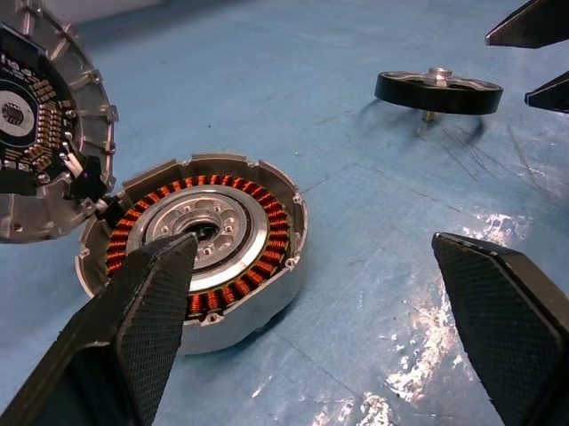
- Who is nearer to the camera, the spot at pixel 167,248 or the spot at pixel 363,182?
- The spot at pixel 167,248.
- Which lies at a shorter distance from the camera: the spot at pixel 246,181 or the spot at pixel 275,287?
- The spot at pixel 275,287.
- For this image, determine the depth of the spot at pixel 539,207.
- 19.1 cm.
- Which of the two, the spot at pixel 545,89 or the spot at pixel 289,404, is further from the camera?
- The spot at pixel 545,89.
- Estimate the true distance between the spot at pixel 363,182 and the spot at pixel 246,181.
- 7.9 cm.
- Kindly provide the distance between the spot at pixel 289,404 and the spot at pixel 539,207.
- 17.1 cm.
